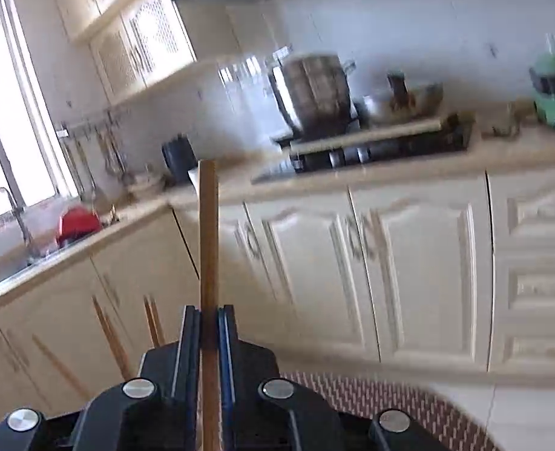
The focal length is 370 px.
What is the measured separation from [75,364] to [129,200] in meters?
1.036

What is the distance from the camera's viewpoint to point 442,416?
332mm

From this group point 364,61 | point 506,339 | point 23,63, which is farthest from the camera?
point 23,63

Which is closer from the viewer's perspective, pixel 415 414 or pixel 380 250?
pixel 415 414

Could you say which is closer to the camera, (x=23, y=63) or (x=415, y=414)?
(x=415, y=414)

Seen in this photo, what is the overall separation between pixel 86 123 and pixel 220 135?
75.5cm

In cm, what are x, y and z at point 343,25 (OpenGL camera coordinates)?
(30.4, 81.4, -137.6)

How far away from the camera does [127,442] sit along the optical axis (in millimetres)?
59

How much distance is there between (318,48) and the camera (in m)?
1.483

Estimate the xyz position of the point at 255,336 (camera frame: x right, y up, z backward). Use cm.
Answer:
(-8.8, -50.2, -163.8)

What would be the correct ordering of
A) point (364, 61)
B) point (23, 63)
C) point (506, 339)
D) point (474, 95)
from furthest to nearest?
point (23, 63) → point (364, 61) → point (474, 95) → point (506, 339)

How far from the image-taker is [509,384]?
0.999 meters

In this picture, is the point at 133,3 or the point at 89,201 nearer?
the point at 133,3

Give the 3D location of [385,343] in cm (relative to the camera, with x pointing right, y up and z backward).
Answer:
(39.3, -40.8, -123.6)

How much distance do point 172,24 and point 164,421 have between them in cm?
171.8

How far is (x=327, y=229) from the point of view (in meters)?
1.173

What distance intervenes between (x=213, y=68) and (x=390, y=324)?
1481 millimetres

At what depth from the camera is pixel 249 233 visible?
54.24 inches

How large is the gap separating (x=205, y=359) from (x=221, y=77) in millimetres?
1918

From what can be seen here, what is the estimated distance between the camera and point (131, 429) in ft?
0.210

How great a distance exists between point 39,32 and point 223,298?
5.724ft

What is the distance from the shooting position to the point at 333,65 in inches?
47.88

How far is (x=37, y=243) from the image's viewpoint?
61.01 inches
